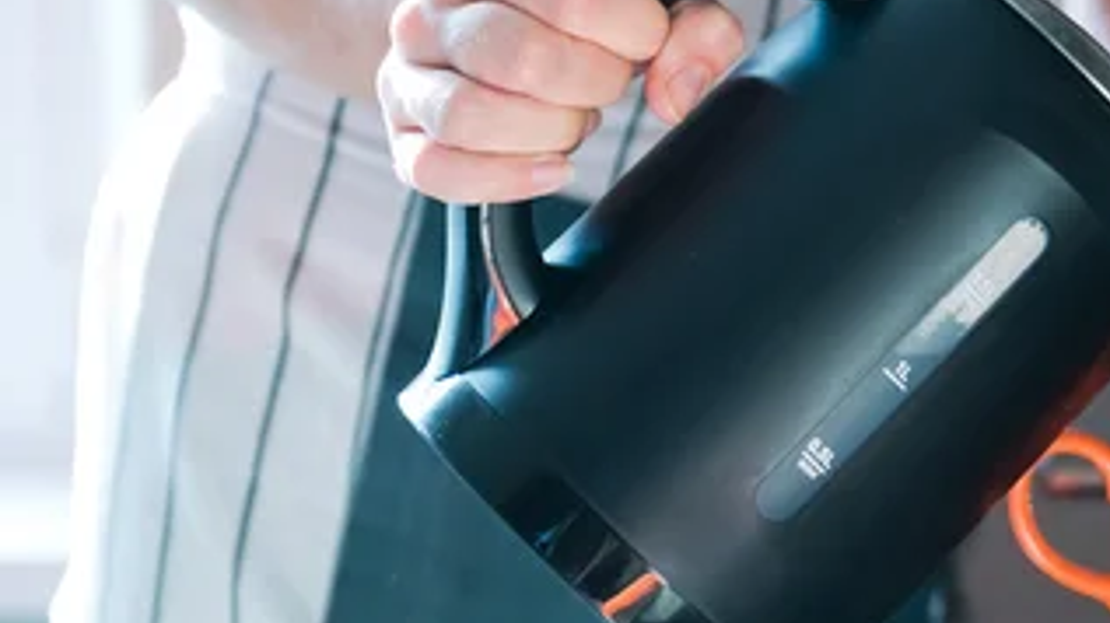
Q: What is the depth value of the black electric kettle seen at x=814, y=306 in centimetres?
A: approx. 103.1 cm
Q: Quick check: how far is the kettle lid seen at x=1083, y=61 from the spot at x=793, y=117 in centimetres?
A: approx. 8.0 cm
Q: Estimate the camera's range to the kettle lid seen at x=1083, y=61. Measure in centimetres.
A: approx. 104.4 cm
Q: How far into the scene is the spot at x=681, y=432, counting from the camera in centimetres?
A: approx. 103.1 cm
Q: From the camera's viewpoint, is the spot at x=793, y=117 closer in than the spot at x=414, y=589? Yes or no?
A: yes
